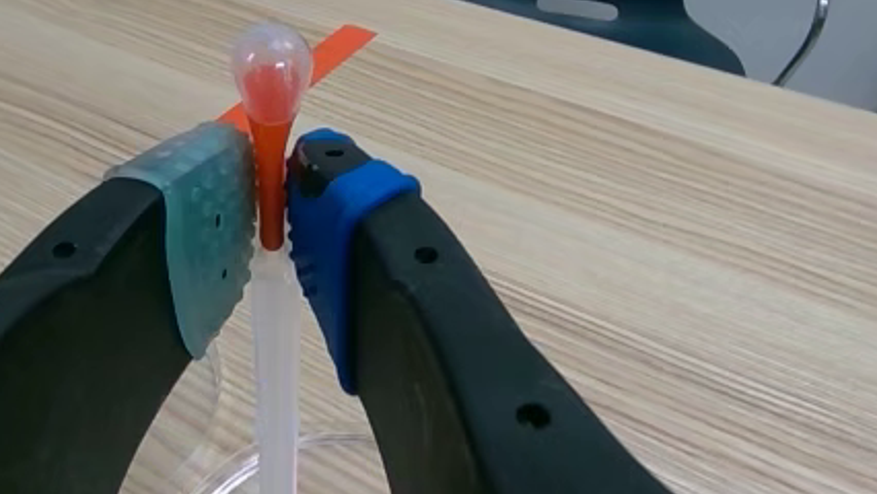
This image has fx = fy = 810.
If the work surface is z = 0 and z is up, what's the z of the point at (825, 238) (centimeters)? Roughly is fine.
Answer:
0 cm
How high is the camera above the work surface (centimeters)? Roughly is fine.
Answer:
20 cm
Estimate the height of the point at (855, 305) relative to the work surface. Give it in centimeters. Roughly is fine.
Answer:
0 cm
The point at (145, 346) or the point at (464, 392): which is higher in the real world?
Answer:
the point at (464, 392)
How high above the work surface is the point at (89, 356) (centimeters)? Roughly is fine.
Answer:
14 cm
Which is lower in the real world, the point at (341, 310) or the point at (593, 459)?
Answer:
the point at (341, 310)
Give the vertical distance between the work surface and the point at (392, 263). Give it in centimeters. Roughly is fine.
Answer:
14 cm
